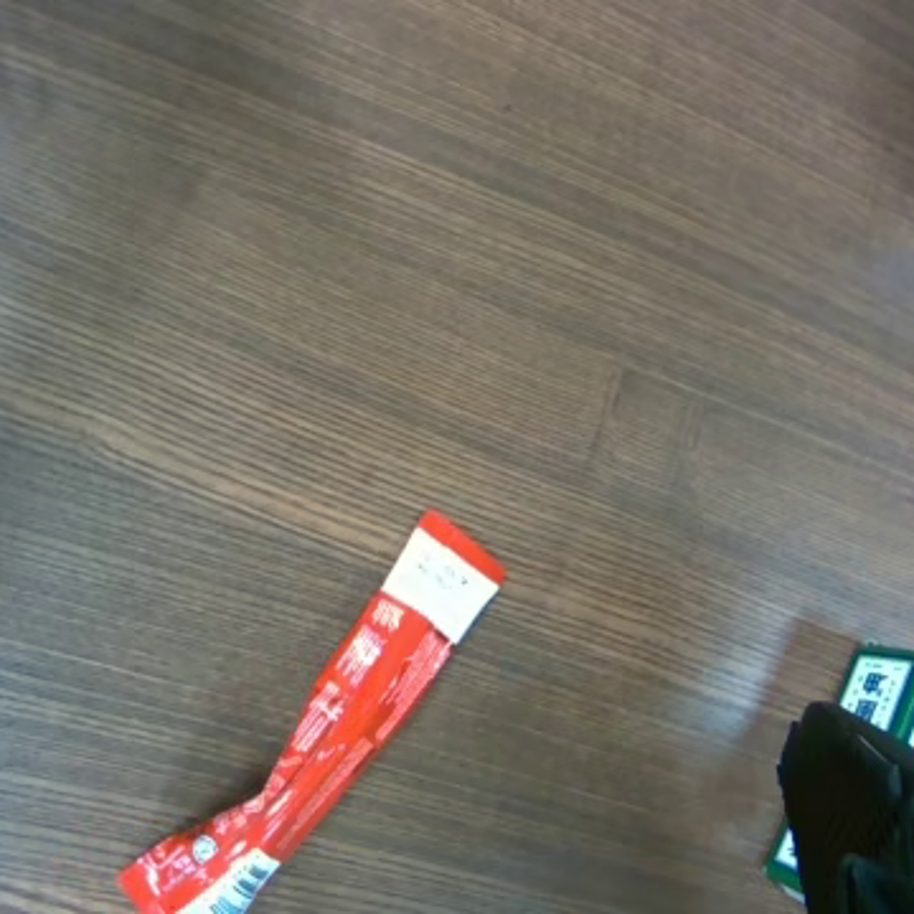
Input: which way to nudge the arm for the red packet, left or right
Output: left
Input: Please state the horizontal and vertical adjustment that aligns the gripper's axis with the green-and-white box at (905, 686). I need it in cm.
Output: 18.6 to the right; 12.6 down
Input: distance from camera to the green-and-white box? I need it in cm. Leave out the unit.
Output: 28.8
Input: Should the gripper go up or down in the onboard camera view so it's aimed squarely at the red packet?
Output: down
